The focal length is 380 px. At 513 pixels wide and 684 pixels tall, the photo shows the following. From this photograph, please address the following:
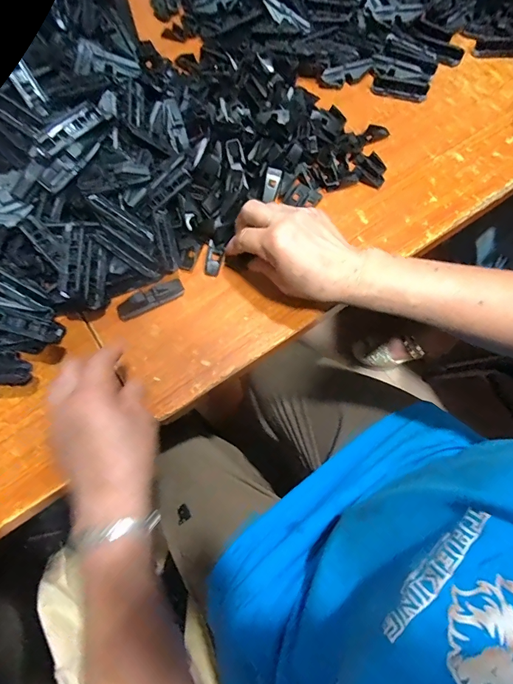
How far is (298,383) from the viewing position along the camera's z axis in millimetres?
623

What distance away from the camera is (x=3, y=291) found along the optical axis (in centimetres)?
36.5

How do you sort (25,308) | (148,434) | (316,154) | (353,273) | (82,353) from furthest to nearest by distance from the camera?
(316,154) → (82,353) → (25,308) → (353,273) → (148,434)

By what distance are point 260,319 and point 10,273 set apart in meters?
0.25

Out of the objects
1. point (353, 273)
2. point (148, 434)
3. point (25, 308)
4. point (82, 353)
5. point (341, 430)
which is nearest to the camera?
point (148, 434)

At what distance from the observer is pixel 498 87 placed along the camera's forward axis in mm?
526

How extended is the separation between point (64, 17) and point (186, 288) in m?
0.33

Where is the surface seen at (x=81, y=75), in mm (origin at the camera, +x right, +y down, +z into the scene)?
(-192, -292, 418)

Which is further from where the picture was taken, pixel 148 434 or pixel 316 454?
pixel 316 454

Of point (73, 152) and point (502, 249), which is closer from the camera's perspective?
point (73, 152)

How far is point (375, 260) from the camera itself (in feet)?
1.12

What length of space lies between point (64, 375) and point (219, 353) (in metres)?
0.15

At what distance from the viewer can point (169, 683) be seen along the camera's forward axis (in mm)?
252

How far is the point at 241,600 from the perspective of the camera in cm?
38.8

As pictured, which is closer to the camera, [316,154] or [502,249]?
[316,154]

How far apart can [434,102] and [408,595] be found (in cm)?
57.8

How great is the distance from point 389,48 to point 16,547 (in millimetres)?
1111

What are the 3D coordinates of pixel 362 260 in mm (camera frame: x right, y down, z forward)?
(95, -73, 341)

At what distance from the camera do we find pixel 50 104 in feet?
1.30

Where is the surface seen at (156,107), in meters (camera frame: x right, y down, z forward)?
(-0.116, -0.273, 0.444)

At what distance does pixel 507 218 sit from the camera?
0.56 m

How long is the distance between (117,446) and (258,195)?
0.33 meters

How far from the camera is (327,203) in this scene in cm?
46.4
